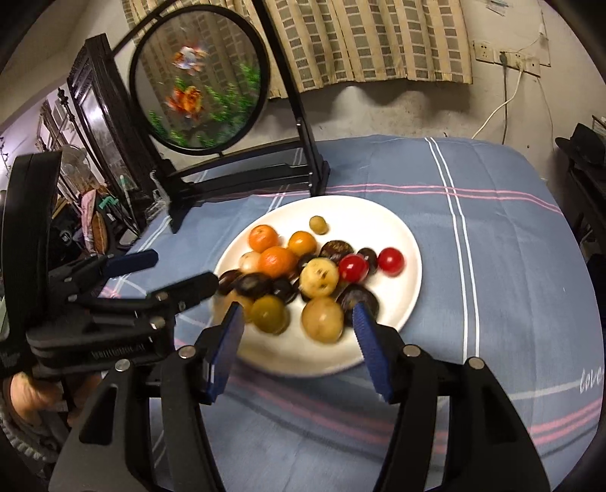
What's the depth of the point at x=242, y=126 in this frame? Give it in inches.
13.7
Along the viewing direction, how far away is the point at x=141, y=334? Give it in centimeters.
8.5
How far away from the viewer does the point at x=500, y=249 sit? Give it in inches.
8.2
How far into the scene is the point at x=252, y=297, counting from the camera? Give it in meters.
0.239
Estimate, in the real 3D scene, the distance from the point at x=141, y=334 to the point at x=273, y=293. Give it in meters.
0.175
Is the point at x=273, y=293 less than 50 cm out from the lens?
Yes.
